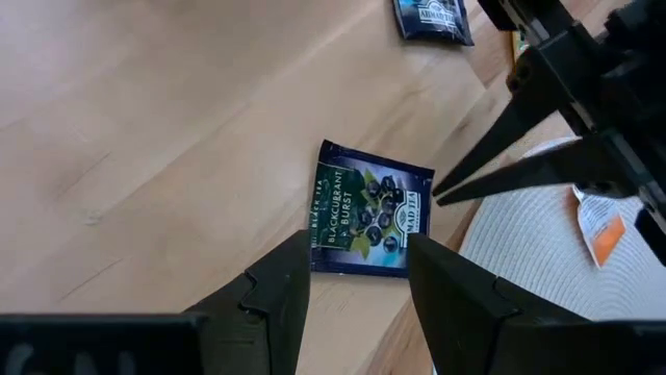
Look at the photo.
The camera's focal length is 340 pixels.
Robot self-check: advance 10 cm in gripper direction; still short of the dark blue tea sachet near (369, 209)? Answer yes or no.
no
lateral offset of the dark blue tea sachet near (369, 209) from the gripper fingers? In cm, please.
0.8 cm right
